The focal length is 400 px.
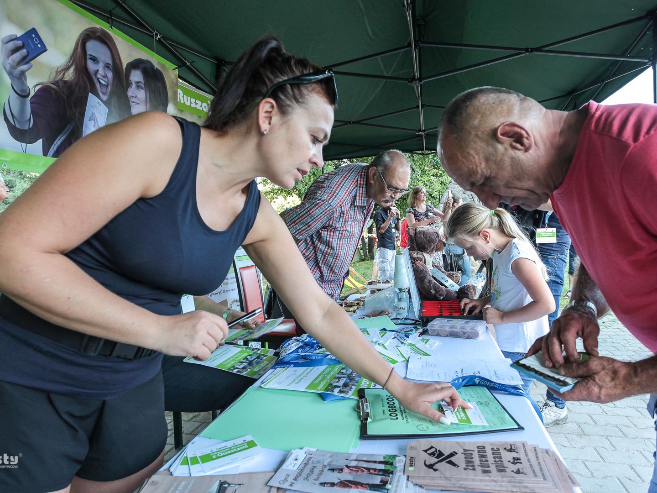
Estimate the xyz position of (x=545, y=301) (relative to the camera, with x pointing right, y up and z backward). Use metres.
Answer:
(1.13, -0.29, -2.11)

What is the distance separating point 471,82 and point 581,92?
1.18m

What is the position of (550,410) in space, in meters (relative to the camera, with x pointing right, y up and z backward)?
(1.71, -1.27, -3.12)

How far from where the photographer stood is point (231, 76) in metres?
1.08

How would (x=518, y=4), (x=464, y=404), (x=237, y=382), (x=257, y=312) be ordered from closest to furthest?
(x=464, y=404), (x=237, y=382), (x=257, y=312), (x=518, y=4)

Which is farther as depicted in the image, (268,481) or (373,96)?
(373,96)

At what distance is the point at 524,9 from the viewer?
3308 mm

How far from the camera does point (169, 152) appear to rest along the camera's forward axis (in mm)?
873

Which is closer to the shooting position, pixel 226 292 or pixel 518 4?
pixel 226 292

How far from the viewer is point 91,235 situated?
2.66 feet

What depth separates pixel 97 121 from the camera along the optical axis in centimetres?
255

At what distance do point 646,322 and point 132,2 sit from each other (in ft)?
10.5

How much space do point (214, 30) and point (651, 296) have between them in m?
3.25

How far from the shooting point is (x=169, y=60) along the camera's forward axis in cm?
320

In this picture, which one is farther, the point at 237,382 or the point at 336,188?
the point at 336,188

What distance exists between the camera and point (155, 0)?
8.64ft

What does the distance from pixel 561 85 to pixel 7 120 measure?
16.8 ft

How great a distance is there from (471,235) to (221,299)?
1.71 metres

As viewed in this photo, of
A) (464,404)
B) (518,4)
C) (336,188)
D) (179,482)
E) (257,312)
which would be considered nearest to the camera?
(179,482)

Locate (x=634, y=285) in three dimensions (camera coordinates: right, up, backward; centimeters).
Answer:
(76, -10, -102)

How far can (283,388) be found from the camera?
1.33 m

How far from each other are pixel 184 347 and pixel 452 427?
70 cm

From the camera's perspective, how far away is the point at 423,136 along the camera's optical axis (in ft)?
20.5
